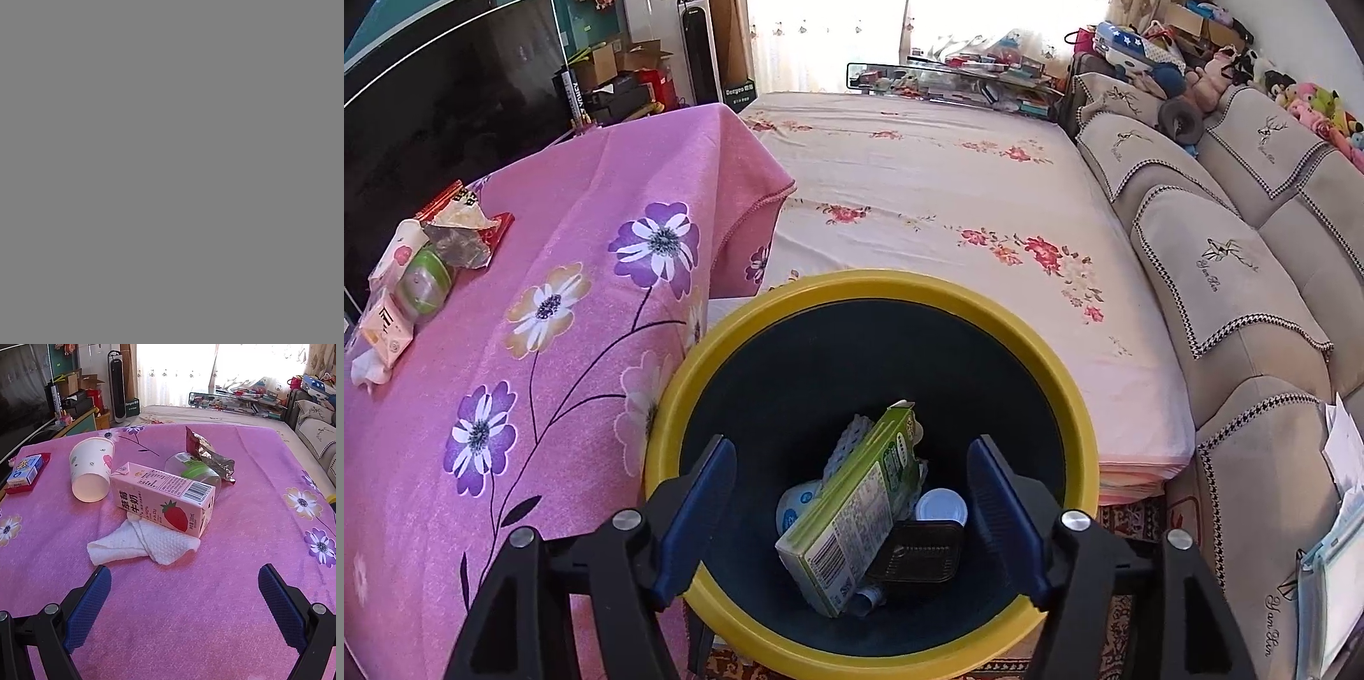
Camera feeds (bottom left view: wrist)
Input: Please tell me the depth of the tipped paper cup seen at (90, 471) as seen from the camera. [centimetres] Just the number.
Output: 23.9
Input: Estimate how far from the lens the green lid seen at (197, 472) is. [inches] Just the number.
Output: 9.3
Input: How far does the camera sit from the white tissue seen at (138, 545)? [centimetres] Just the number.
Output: 20.5
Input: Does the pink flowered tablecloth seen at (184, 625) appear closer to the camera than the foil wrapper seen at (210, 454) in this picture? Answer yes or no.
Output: Yes
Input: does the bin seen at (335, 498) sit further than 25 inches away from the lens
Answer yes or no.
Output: No
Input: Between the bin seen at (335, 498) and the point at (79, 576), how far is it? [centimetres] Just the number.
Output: 52.7
